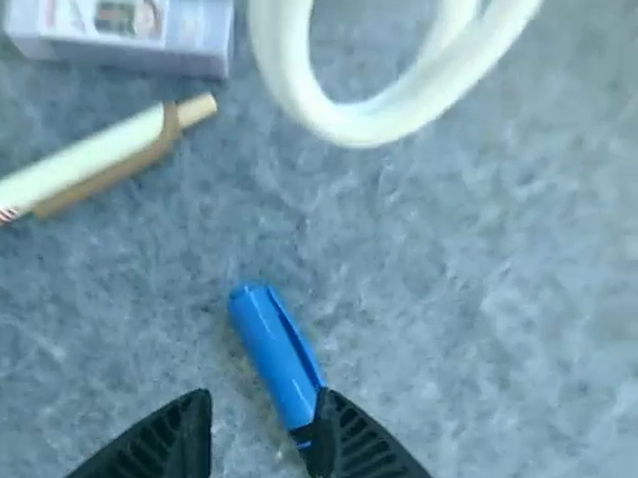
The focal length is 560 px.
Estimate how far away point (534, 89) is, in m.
0.167
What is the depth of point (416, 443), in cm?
16.0
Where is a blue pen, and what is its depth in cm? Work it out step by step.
Position in the image: (281, 355)
Edge pixels: (274, 399), (321, 376)
Apparent size = sqrt((321 - 274)^2 + (399 - 376)^2) = 52 px
Actual size: about 1.4 cm
Depth = focal length * actual size / apparent size = 560 * 1.4 / 52 = 15.1 cm
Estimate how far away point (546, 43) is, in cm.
16.8
